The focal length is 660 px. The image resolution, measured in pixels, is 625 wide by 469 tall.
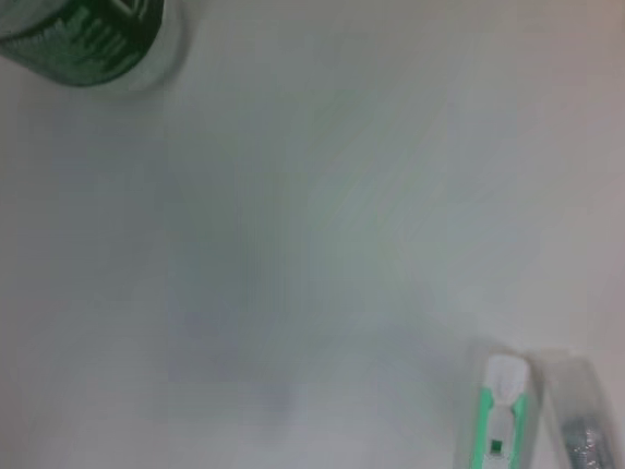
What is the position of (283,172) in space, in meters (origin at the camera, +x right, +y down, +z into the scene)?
(-0.011, -0.024, 0.254)

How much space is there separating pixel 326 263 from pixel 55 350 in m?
0.113

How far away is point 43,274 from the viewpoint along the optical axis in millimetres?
266

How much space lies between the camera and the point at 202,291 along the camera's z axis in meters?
0.256

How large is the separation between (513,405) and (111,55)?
0.183m

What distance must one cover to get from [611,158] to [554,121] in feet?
0.077

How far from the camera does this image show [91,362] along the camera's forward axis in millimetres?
261

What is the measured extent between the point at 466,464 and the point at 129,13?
19.1 centimetres

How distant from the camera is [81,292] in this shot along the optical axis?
10.38 inches

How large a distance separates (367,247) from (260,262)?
42 mm

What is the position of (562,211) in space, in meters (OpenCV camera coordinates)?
(0.090, -0.008, 0.238)

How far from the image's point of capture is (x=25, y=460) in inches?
10.37

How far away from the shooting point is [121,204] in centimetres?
26.3

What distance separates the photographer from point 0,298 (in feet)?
0.881

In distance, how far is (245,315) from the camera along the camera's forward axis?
253 millimetres

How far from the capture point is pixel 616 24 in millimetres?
239

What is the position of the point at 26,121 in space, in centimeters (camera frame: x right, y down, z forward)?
(-11.6, -4.6, 27.1)

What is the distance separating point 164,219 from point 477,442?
143mm

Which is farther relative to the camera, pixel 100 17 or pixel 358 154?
pixel 358 154

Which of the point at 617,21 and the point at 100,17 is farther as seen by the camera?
the point at 617,21
